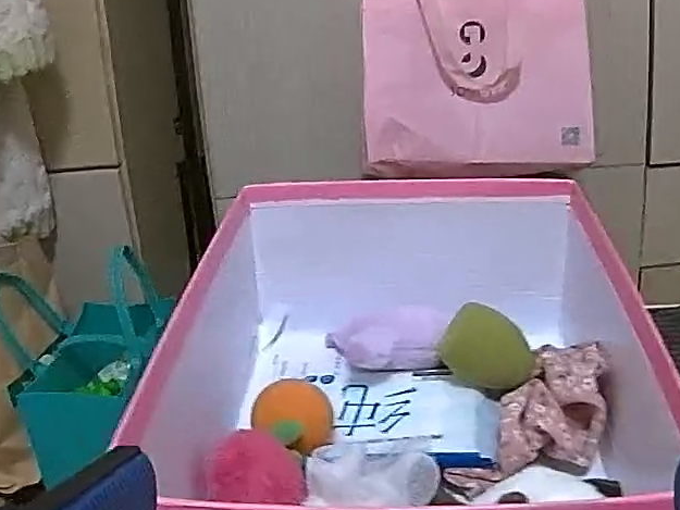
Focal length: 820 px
<question>Which is horizontally closer to the image's left edge, the pale purple plush or the orange plush ball?</question>
<answer>the orange plush ball</answer>
<question>Using only one horizontal arrow key, which one, left or right, walks a crosshair from the orange plush ball onto the pale purple plush?</question>
<answer>right</answer>
